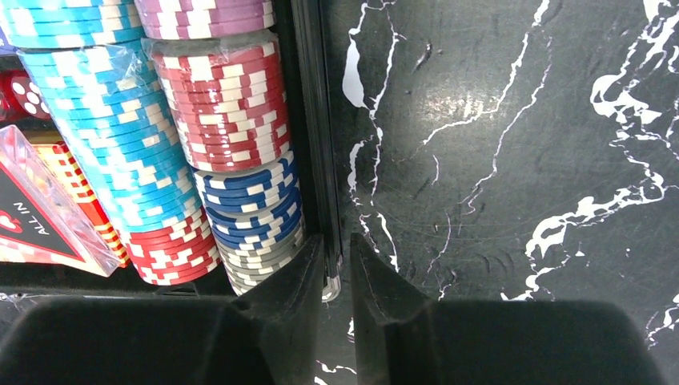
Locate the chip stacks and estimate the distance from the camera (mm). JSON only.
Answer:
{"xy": [241, 120], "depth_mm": 107}

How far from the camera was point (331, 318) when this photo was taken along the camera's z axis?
0.230 meters

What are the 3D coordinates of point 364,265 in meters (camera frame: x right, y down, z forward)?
(0.007, 0.020, 0.103)

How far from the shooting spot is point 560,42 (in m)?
0.126

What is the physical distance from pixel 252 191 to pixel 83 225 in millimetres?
87

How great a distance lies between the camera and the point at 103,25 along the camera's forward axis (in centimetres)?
10.1

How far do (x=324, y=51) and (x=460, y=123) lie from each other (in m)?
0.064

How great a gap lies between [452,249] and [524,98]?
0.084 m

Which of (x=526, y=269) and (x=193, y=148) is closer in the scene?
(x=193, y=148)

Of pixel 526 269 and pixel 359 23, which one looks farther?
pixel 526 269

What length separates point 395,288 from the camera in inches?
3.39

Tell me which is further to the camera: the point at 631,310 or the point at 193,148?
the point at 631,310

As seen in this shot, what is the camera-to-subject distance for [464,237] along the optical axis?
0.182 m

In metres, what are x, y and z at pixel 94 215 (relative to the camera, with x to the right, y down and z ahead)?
(-0.109, 0.009, 0.152)

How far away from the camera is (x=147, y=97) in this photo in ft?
0.386

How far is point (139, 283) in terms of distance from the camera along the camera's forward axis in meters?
0.167

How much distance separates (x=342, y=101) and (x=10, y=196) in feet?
0.458

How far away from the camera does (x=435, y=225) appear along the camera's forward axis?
179mm
